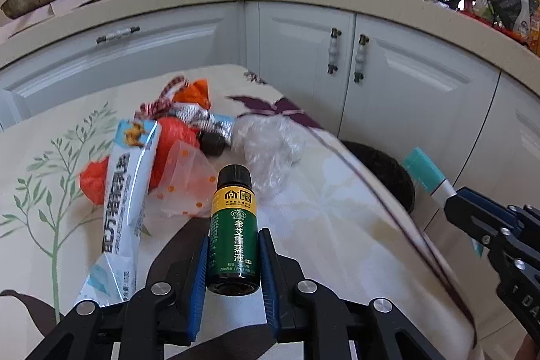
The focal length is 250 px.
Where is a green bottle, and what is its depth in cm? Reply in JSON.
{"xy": [232, 264], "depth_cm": 10.0}
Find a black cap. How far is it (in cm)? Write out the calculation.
Position in the image: (237, 175)
Opposite edges: (218, 176), (250, 177)
Size in the image = sqrt((250 - 218)^2 + (177 - 176)^2) = 32 px
Actual size ≈ 1.8 cm
Distance from the camera = focal length * actual size / size in the image = 250 * 1.8 / 32 = 14.1 cm
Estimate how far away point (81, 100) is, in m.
0.380
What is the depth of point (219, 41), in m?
0.719
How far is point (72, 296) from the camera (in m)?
0.125
